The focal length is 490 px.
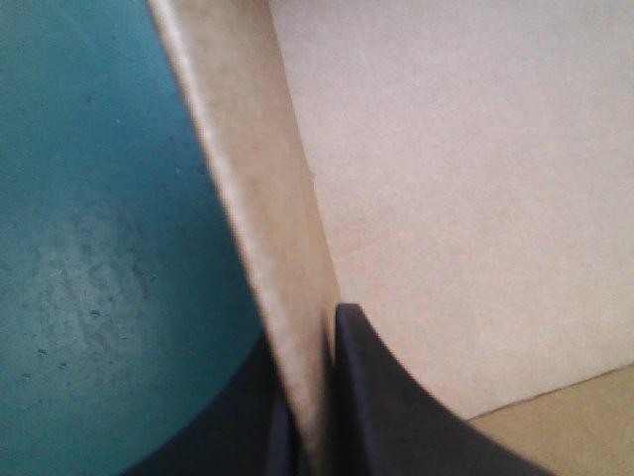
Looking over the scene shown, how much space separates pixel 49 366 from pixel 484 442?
0.664 ft

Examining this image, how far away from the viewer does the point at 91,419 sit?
8.47 inches

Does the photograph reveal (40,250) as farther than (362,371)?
Yes

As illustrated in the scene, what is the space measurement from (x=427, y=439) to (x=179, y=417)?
18.0 cm

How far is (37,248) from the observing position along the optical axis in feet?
0.664

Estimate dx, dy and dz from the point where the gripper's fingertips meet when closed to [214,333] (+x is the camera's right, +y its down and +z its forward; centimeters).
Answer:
(-4.4, 2.1, 9.3)

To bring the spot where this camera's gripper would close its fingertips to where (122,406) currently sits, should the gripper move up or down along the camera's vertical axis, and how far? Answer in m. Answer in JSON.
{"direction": "down", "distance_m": 0.052}

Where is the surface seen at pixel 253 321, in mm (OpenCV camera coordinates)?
(-26, 47, 214)

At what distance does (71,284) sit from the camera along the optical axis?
8.11 inches

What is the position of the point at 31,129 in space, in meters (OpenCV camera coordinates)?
(-0.111, -0.033, 0.195)

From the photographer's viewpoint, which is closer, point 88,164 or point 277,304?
point 277,304

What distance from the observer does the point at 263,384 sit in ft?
0.270

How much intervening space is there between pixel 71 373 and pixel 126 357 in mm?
24

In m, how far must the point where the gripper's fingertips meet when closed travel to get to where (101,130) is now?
0.132

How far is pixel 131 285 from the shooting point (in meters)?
0.208

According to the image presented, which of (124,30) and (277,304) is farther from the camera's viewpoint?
(124,30)

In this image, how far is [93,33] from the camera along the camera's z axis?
0.628ft

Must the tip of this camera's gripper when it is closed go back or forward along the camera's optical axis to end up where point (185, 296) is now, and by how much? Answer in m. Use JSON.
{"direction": "forward", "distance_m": 0.090}

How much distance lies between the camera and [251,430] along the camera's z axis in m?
0.069

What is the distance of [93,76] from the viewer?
19.4 cm

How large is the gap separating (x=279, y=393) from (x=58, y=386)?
0.572 feet

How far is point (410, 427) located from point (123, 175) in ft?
0.546

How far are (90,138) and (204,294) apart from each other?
0.257ft

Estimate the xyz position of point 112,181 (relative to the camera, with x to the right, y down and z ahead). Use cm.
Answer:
(-8.2, -1.3, 20.0)

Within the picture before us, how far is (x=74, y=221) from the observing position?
20.2cm
